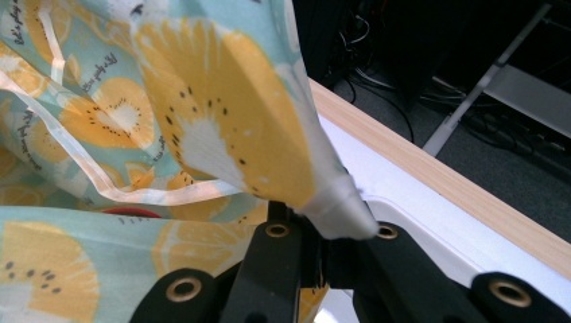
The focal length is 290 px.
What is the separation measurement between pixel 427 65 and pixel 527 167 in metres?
0.779

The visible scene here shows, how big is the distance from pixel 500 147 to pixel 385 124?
2.035 ft

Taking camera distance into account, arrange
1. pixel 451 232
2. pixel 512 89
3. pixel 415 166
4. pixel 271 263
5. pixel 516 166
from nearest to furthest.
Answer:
pixel 271 263
pixel 451 232
pixel 415 166
pixel 512 89
pixel 516 166

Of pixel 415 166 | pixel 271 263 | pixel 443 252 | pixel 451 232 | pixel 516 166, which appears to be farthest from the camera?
pixel 516 166

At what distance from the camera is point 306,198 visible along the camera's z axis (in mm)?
70

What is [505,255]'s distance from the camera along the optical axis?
0.899ft

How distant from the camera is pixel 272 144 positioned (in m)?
0.069

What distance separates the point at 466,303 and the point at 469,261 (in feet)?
0.691

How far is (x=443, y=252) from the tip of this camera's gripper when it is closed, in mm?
178

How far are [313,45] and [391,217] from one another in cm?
121.1

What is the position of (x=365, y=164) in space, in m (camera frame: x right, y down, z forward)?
(0.087, 0.004, 0.317)

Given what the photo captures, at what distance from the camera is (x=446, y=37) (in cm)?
114.2

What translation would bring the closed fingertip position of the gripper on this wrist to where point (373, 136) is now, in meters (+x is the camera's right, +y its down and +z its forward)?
(0.106, -0.039, 0.268)

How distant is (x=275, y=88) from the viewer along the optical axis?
67 millimetres

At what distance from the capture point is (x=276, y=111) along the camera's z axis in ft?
0.219

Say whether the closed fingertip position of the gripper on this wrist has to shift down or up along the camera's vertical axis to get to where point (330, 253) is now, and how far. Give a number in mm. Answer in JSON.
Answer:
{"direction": "down", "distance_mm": 18}

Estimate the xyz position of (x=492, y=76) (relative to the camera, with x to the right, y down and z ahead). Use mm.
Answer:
(905, -374, 1270)

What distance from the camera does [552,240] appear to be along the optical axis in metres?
0.314

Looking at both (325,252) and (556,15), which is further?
(556,15)

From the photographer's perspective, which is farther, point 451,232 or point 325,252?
point 451,232

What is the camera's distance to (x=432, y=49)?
1215mm

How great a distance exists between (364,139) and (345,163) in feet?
0.248

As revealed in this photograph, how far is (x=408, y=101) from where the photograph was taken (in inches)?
54.50

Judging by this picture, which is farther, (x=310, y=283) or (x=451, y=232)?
(x=451, y=232)

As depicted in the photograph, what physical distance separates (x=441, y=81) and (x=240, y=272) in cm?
197.4

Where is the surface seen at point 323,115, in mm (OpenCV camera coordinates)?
(51, -62, 388)

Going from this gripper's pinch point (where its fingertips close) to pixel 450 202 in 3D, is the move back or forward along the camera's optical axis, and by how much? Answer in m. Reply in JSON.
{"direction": "forward", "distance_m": 0.192}
